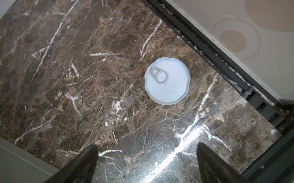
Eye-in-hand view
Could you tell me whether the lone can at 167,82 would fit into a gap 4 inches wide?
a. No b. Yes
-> b.
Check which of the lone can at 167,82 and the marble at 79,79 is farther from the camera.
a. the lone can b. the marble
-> b.
